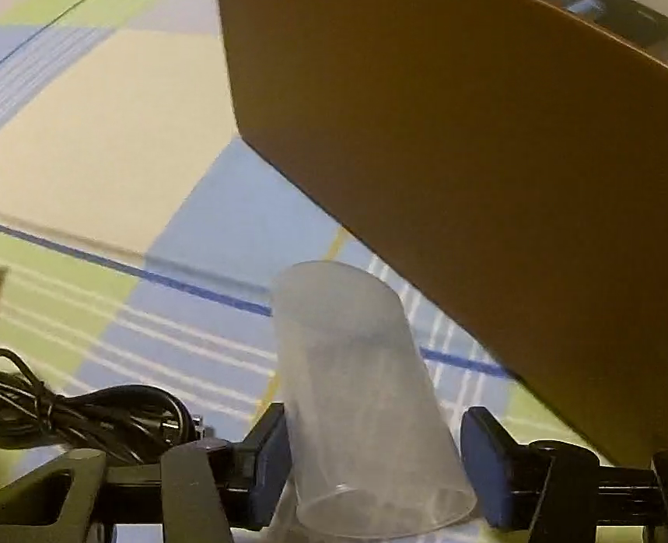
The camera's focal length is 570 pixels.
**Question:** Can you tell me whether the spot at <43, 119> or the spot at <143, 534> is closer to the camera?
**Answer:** the spot at <143, 534>

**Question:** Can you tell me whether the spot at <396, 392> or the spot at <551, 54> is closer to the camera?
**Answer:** the spot at <551, 54>

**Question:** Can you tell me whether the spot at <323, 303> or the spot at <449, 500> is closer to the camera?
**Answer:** the spot at <449, 500>

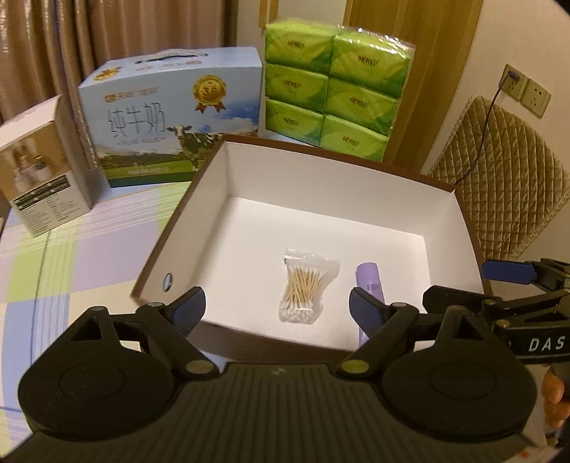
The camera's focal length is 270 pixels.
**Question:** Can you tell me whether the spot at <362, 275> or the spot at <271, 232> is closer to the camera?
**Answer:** the spot at <362, 275>

